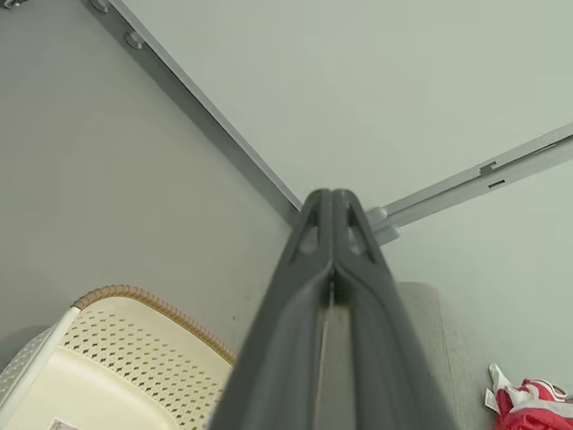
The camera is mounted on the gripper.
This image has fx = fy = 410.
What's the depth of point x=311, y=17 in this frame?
~68.9 cm
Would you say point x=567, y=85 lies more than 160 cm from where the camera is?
nope
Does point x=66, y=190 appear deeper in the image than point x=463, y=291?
nope
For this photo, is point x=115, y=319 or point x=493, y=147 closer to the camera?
point x=115, y=319
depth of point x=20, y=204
~55.1 cm
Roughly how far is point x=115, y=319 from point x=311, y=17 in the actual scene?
~55.4 cm
